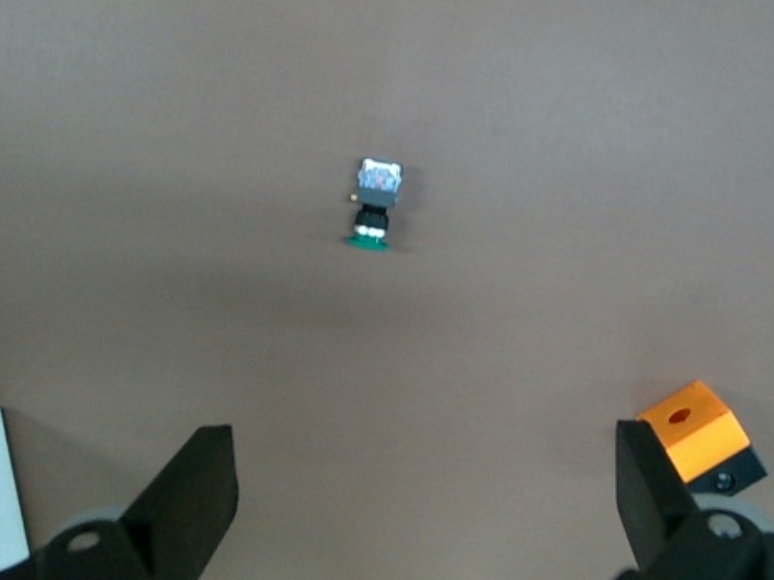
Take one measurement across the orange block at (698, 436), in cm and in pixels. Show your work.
Physical size ≈ 7.3 cm
Endpoints: (672, 395), (716, 465)
Size in the image = sqrt((716 - 672)^2 + (465 - 395)^2) = 83 px
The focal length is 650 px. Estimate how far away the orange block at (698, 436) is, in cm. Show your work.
Distance = focal length * physical size / size in the image = 650 * 7.3 / 83 = 57.2 cm
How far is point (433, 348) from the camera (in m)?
0.595
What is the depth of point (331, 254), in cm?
58.7
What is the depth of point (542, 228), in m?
0.585
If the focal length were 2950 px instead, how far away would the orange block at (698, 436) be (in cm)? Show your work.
Distance = focal length * physical size / size in the image = 2950 * 7.3 / 83 = 259.5 cm
